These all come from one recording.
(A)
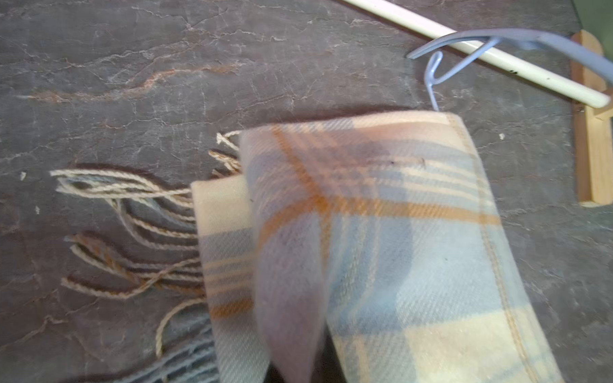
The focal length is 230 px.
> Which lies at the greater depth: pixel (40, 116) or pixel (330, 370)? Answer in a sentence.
Comparing pixel (330, 370) and pixel (40, 116), the more distant object is pixel (40, 116).
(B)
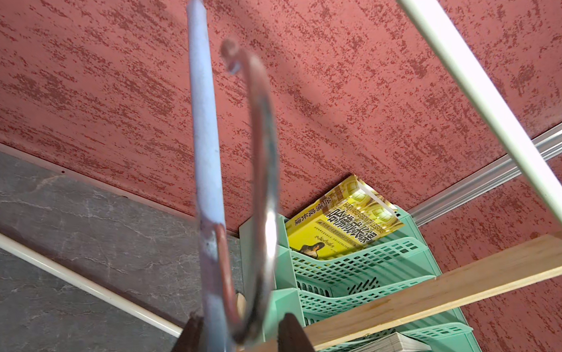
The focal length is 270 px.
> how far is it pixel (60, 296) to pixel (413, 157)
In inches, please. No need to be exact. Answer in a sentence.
Pixel (60, 296) and pixel (413, 157) sit about 25 inches from each other.
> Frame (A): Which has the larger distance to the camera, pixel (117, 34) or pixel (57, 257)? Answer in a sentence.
Of pixel (117, 34) and pixel (57, 257), the more remote from the camera is pixel (117, 34).
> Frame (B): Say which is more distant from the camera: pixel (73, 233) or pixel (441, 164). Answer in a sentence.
When pixel (73, 233) and pixel (441, 164) are compared by camera distance, the farther is pixel (441, 164).
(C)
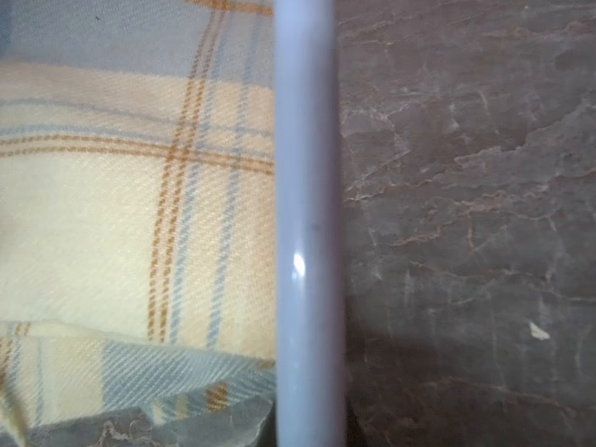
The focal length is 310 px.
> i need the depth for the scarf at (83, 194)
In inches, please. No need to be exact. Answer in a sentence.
The scarf at (83, 194) sits 3 inches from the camera.
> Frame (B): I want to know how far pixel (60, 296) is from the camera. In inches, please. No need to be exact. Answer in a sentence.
The distance from the camera to pixel (60, 296) is 12 inches.
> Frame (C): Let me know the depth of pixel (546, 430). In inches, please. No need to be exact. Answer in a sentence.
The z-distance from the camera to pixel (546, 430) is 4 inches.
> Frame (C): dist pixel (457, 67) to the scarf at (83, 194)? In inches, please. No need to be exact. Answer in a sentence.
The Euclidean distance from pixel (457, 67) to the scarf at (83, 194) measures 7 inches.
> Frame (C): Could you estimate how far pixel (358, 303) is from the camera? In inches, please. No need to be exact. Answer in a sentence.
From the lens, pixel (358, 303) is about 5 inches away.
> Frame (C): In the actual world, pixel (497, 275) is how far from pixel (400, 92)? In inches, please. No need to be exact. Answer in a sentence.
Between pixel (497, 275) and pixel (400, 92), the distance is 4 inches.
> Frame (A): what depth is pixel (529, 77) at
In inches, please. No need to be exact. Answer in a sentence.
The estimated depth of pixel (529, 77) from the camera is 10 inches.
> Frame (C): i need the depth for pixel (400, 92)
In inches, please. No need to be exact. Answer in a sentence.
Pixel (400, 92) lies at roughly 7 inches from the camera.
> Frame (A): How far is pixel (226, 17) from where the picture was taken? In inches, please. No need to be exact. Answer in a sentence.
The z-distance from the camera to pixel (226, 17) is 9 inches.
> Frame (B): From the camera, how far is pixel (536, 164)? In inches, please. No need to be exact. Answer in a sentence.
Pixel (536, 164) lies at roughly 8 inches from the camera.
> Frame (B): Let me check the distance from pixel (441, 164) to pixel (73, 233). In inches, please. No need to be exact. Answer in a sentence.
In the real scene, pixel (441, 164) and pixel (73, 233) are separated by 27 inches, point to point.
